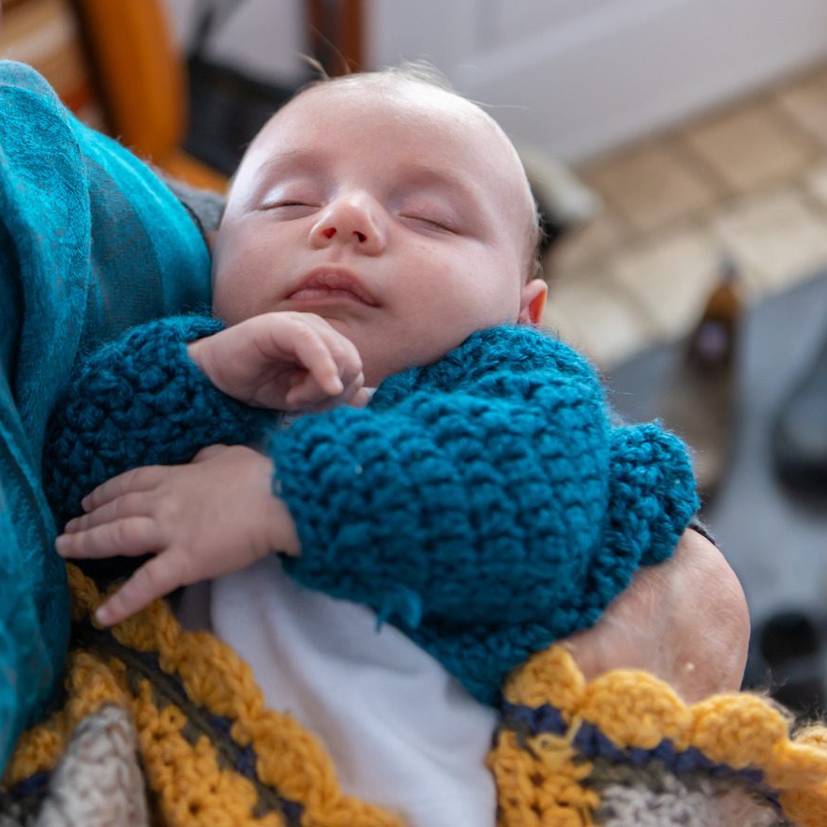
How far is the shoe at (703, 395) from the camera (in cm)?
101.5
